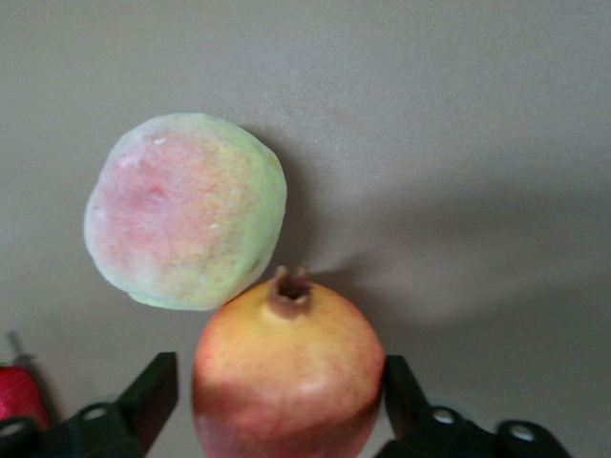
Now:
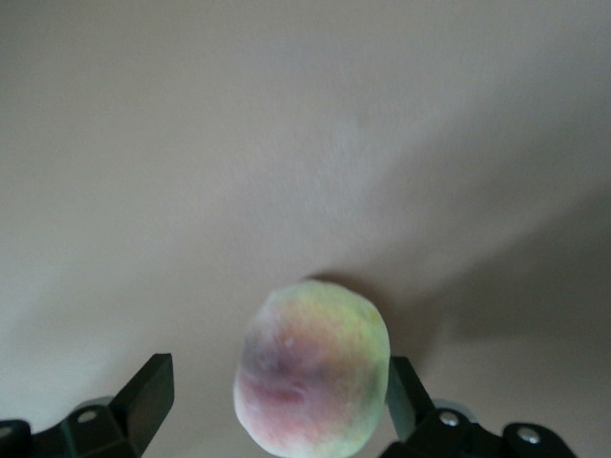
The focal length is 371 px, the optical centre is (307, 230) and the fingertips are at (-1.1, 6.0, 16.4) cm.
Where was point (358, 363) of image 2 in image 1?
[237, 183]
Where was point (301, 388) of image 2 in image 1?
[160, 195]
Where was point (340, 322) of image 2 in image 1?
[228, 140]
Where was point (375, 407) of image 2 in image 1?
[247, 246]
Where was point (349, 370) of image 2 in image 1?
[224, 187]
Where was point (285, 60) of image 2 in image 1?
out of view
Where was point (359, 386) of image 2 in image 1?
[231, 209]
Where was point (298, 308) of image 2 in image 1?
[184, 120]
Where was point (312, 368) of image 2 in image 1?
[179, 173]
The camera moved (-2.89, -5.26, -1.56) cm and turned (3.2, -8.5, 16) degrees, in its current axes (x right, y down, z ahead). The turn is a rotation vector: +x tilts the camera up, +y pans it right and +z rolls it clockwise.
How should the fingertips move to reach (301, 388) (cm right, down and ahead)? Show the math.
Same point in image 1: (160, 195)
Lens distortion: small
Without the rotation = (160, 195) rotated by (-3.2, 8.5, -16) degrees = (219, 249)
Shift in y = 249 - 388 = -139 px
Pixels from centre = 249 - 230 = 19 px
Depth = (focal length × move down - pixels from centre × move ahead) / shift = (371 × (-5.26) - 19 × (-1.56)) / (-139) = (-1951.46 - (-29.64)) / (-139) = -1921.82 / (-139) = 13.8 cm
Right of the camera = (x - centre x) × depth / focal length = (301 - 307) × 13.8 / 371 = -0.2 cm
Down from the camera = (y - centre y) × depth / focal length = (388 - 230) × 13.8 / 371 = 5.9 cm
Offset = (right, down, depth) - fingertips = (-0.2, 5.9, 13.8) - (-1.1, 6.0, 16.4) = (0.9, -0.1, -2.6) cm
Between the fingers? maybe
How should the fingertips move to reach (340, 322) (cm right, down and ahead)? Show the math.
Same point in image 1: (228, 140)
Lens distortion: small
Without the rotation = (228, 140) rotated by (-3.2, 8.5, -16) degrees = (266, 180)
Shift in y = 180 - 322 = -142 px
Pixels from centre = 180 - 230 = -50 px
Depth = (focal length × move down - pixels from centre × move ahead) / shift = (371 × (-5.26) - (-50) × (-1.56)) / (-142) = (-1951.46 - 78) / (-142) = -2029.46 / (-142) = 14.3 cm
Right of the camera = (x - centre x) × depth / focal length = (340 - 307) × 14.3 / 371 = 1.3 cm
Down from the camera = (y - centre y) × depth / focal length = (322 - 230) × 14.3 / 371 = 3.5 cm
Offset = (right, down, depth) - fingertips = (1.3, 3.5, 14.3) - (-1.1, 6.0, 16.4) = (2.4, -2.5, -2.1) cm
Between the fingers? no
